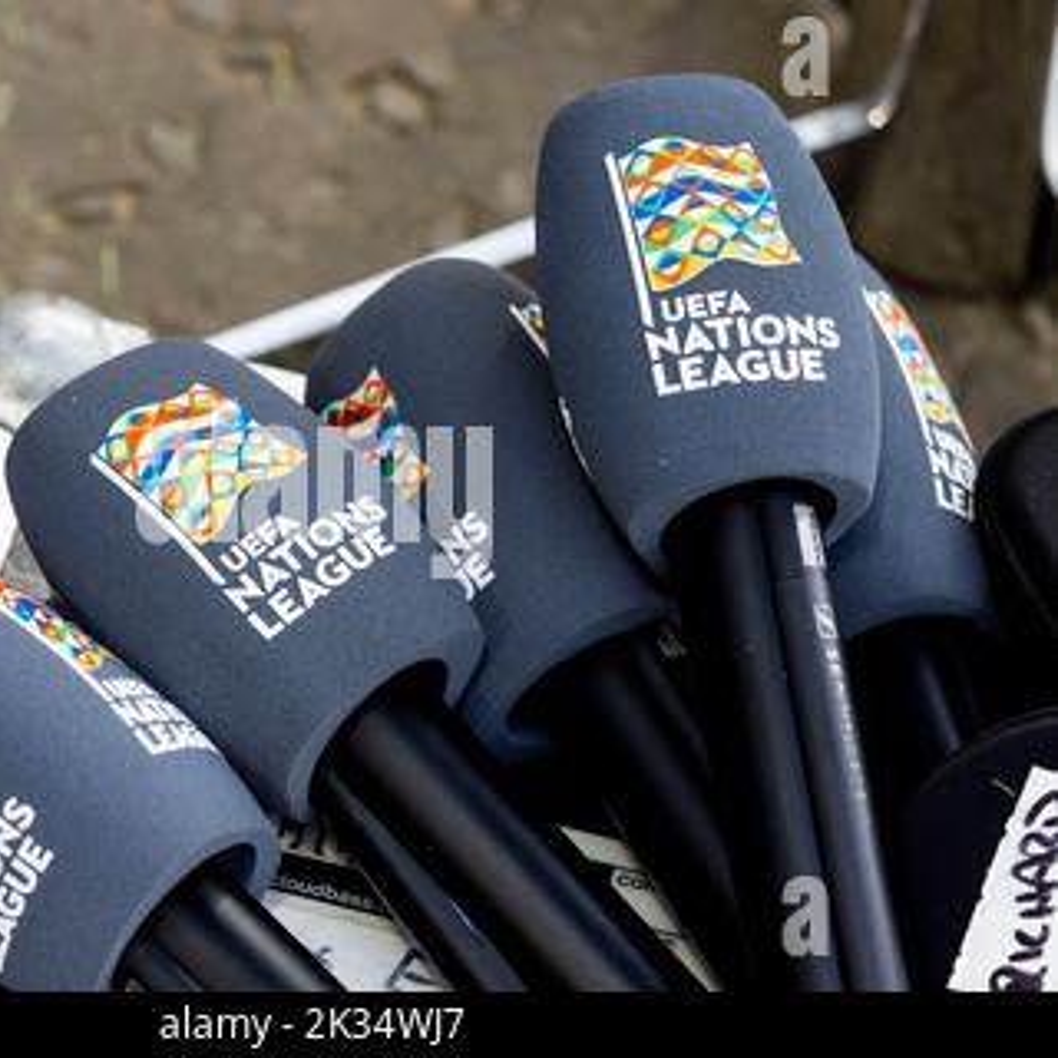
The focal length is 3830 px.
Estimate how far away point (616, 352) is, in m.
0.908
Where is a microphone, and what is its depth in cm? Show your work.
Position in the image: (735, 461)
Edges: (656, 77), (841, 983)
Apparent size = √((841 - 656)² + (983 - 77)²) = 925 px
True size ≈ 21.7 cm
Distance = focal length · true size / apparent size = 3830 · 21.7 / 925 = 89.8 cm
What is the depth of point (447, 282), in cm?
97.7
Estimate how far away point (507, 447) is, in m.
0.942
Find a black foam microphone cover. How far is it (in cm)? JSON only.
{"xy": [4, 768], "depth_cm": 87.7}
